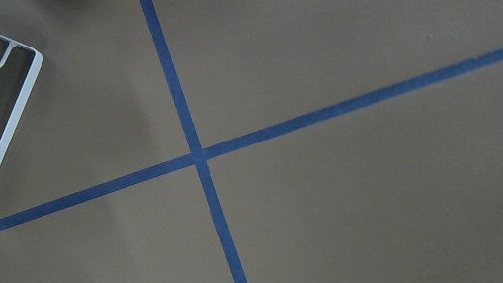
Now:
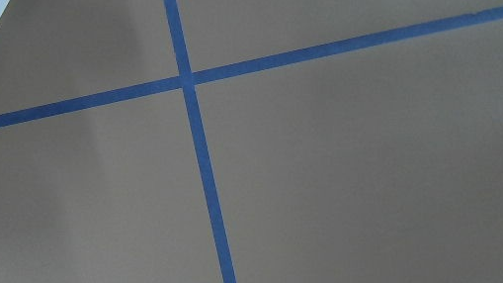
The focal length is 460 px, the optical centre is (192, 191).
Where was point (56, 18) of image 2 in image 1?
[71, 113]
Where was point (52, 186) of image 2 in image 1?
[83, 271]
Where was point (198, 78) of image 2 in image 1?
[208, 153]
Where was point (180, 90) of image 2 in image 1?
[193, 167]
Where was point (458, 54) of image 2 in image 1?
[463, 100]
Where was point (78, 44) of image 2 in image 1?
[93, 134]
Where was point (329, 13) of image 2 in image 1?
[329, 76]
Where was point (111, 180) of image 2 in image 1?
[137, 260]
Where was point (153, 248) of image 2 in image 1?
out of view
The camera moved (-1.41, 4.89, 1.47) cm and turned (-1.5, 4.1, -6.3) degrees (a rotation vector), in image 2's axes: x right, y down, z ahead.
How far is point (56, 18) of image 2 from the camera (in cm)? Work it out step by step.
In image 1: (71, 113)
Lens distortion: small
Corrected for the turn = (71, 113) rotated by (1.5, -4.1, 6.3) degrees = (45, 84)
Parallax in y = 84 - 18 = 66 px
Pixels from centre = 84 - 191 = -107 px
Depth = (focal length * move down - pixels from centre * move ahead) / parallax = (460 * 4.89 - (-107) * 1.47) / 66 = (2249.4 - (-157.29)) / 66 = 2406.69 / 66 = 36.5 cm
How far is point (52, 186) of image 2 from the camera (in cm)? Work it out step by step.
In image 1: (83, 271)
Lens distortion: small
Corrected for the turn = (83, 271) rotated by (1.5, -4.1, 6.3) degrees = (40, 246)
Parallax in y = 246 - 186 = 60 px
Pixels from centre = 246 - 191 = 55 px
Depth = (focal length * move down - pixels from centre * move ahead) / parallax = (460 * 4.89 - 55 * 1.47) / 60 = (2249.4 - 80.85) / 60 = 2168.55 / 60 = 36.1 cm
